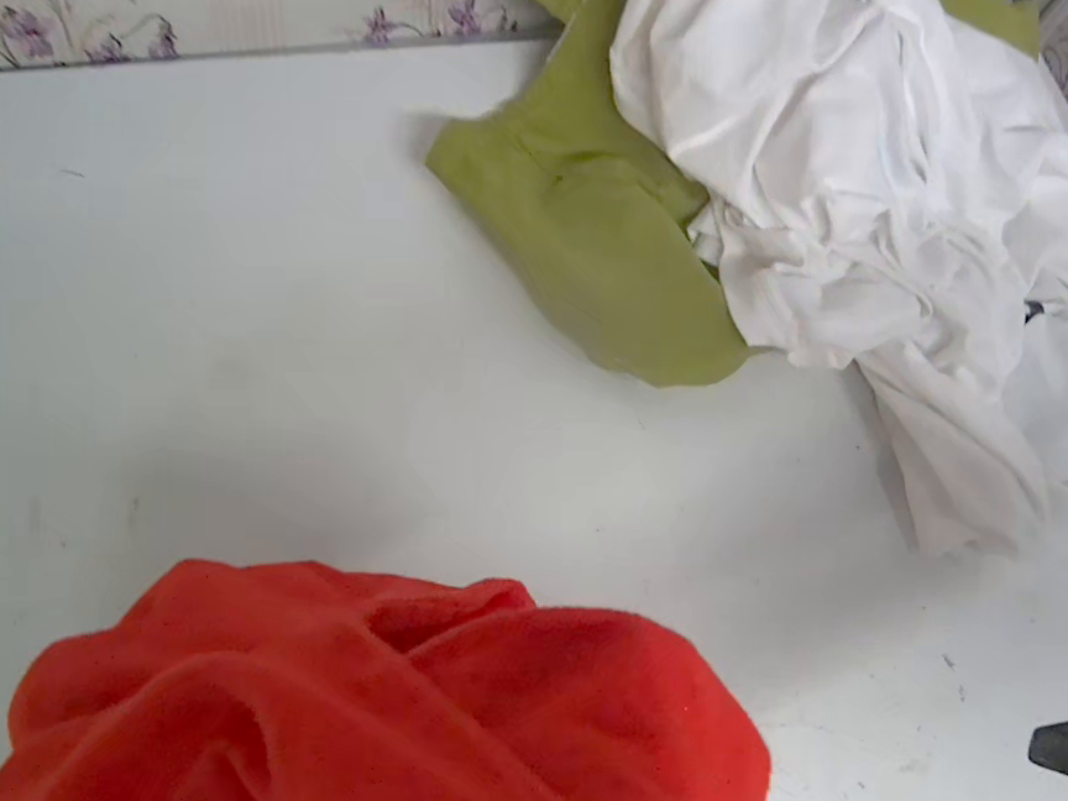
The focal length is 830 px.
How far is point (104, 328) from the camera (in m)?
0.390
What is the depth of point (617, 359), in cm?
44.7
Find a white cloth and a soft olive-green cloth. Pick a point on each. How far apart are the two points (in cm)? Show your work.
White cloth: at (877, 137), depth ≈ 43.9 cm
Soft olive-green cloth: at (580, 194), depth ≈ 46.6 cm
Difference in the image plane ≈ 15.9 cm
Depth difference = 46.6 - 43.9 = 2.7 cm
Total distance = √(difference in the image plane² + depth difference²) = √(15.9² + 2.7²) = 16.1 cm
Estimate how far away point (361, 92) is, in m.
0.474
